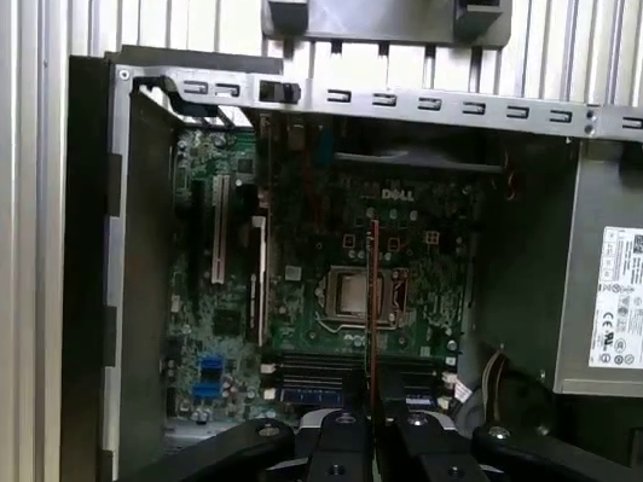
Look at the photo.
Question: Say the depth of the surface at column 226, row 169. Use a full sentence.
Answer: The surface at column 226, row 169 is at a depth of 390 mm.

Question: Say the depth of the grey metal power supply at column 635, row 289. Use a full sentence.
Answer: The grey metal power supply at column 635, row 289 is at a depth of 255 mm.

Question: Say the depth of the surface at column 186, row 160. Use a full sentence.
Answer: The surface at column 186, row 160 is at a depth of 389 mm.

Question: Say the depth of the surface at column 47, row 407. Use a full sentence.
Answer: The surface at column 47, row 407 is at a depth of 411 mm.

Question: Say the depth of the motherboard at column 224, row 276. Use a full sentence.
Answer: The motherboard at column 224, row 276 is at a depth of 381 mm.

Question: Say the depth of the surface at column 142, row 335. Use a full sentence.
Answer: The surface at column 142, row 335 is at a depth of 310 mm.

